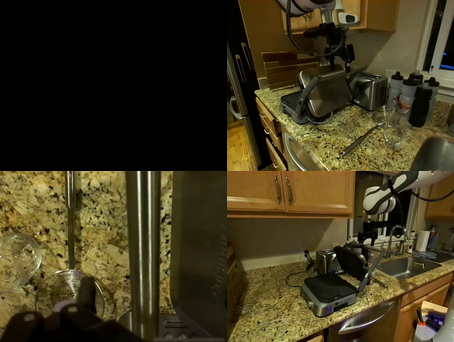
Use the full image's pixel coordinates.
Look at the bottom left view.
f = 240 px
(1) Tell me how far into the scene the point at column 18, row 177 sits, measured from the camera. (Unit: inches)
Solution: 16.8in
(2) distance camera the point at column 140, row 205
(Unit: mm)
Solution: 132mm
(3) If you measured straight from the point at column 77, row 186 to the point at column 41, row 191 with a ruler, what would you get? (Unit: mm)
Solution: 65mm
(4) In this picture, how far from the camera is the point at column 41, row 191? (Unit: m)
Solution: 0.432m
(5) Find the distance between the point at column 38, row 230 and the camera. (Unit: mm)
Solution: 464mm
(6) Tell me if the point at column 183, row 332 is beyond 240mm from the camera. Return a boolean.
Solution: true
